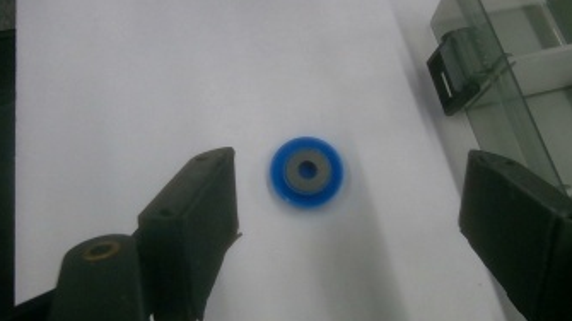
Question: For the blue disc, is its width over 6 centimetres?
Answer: nope

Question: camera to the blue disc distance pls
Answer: Close to 15 centimetres.

